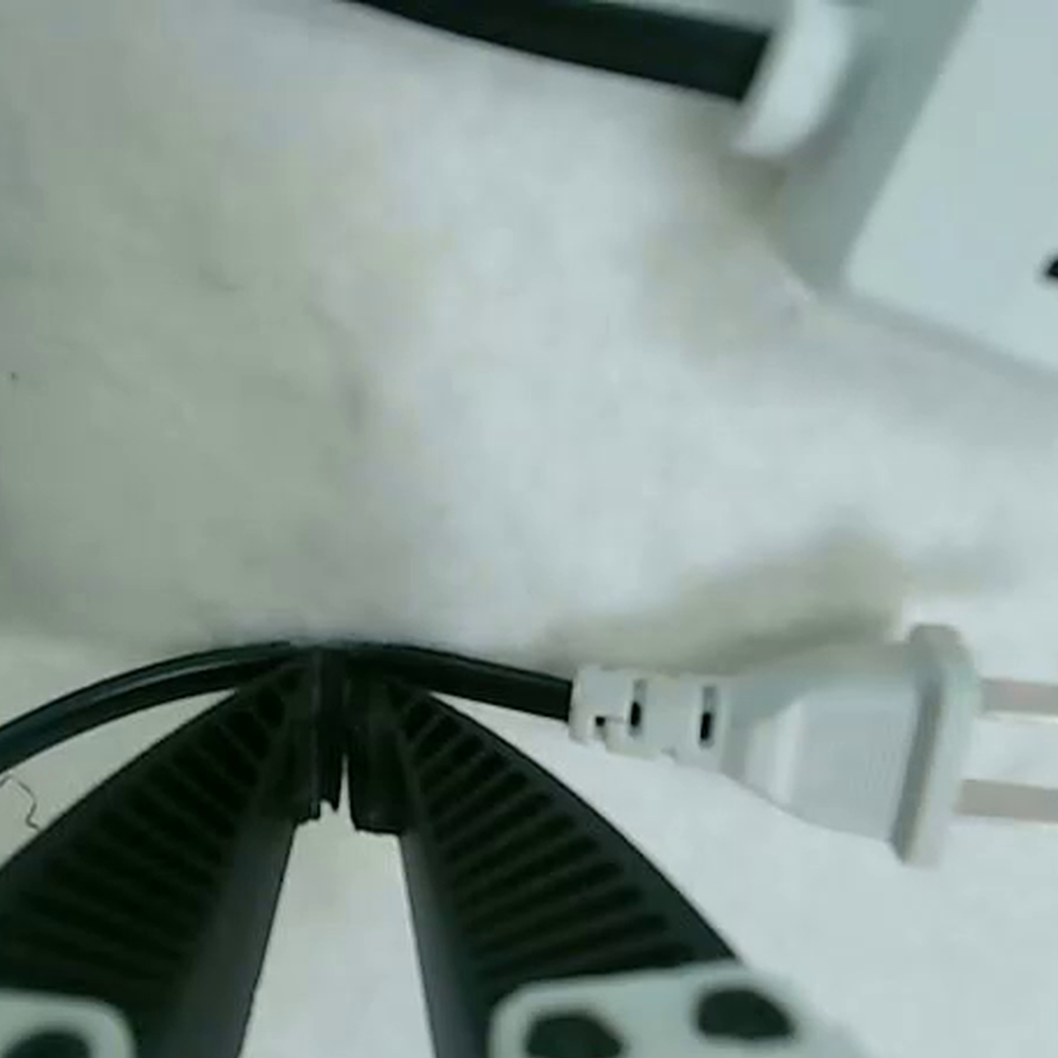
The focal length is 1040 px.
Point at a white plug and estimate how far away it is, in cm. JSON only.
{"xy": [843, 732], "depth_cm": 13.1}
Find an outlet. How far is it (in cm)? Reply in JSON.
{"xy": [957, 196], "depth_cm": 10.0}
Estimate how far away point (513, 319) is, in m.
0.12
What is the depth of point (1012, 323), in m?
0.10
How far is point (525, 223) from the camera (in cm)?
11.9
